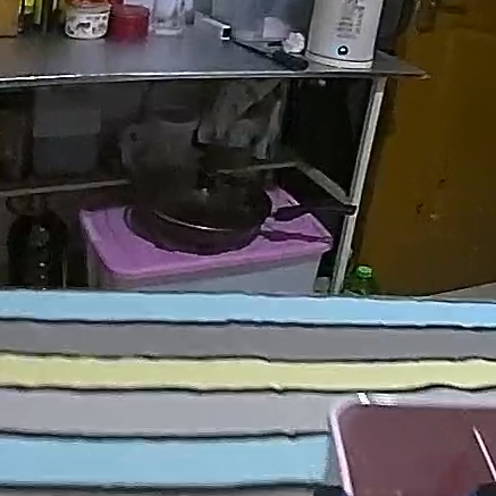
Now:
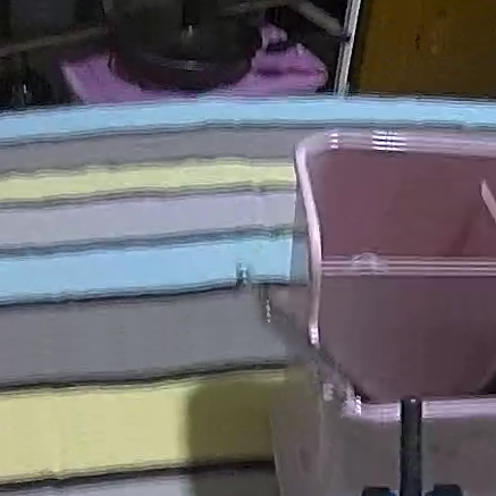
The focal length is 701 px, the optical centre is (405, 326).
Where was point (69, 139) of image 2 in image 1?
[105, 322]
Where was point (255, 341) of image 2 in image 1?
out of view
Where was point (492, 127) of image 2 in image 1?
[488, 328]
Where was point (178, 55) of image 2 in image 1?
[193, 217]
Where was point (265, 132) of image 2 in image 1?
[282, 330]
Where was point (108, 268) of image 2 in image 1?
[150, 460]
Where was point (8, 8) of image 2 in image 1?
[32, 148]
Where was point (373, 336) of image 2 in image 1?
out of view
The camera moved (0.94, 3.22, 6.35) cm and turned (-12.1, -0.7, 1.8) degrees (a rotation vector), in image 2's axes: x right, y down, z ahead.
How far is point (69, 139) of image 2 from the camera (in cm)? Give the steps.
Same point in image 1: (105, 322)
Lens distortion: too large to triangulate
Depth ~ 46.2 cm
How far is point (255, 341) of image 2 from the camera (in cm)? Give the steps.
Same point in image 1: out of view, so can't triangulate
Depth ~ 34.5 cm
